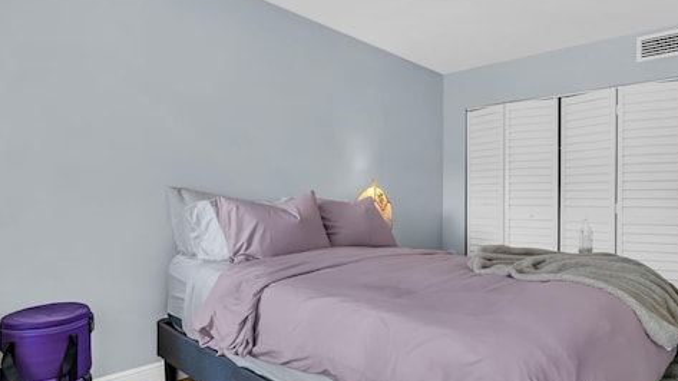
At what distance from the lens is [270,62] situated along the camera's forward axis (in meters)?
3.14

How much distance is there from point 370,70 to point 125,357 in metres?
2.89

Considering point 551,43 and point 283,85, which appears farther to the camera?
point 551,43

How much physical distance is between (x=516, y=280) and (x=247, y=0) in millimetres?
2397

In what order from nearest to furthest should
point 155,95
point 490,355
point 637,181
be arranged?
1. point 490,355
2. point 155,95
3. point 637,181

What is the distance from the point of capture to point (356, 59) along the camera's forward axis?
12.6 feet

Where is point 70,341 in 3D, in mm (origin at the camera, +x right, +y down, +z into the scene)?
(-1121, 632, 1854)

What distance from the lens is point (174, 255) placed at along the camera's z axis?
2.61m

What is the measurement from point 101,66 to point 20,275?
3.61ft

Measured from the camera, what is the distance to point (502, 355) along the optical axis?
1.16 m

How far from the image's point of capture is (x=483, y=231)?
467 centimetres

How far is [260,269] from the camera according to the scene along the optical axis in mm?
1996

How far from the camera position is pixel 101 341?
2.31 m

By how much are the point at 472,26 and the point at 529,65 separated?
3.48 ft

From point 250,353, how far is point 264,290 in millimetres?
261

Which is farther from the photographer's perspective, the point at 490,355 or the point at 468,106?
the point at 468,106

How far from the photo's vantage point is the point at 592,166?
4.05 m

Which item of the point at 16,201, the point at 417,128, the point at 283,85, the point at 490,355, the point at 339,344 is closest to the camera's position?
the point at 490,355

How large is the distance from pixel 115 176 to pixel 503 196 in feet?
11.7

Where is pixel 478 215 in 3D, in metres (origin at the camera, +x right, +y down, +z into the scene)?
(1.44, 0.26, 4.72)

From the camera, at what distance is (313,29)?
3.47 meters

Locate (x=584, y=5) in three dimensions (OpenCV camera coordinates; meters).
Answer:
(1.73, -1.31, 3.26)

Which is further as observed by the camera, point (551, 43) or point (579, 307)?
point (551, 43)
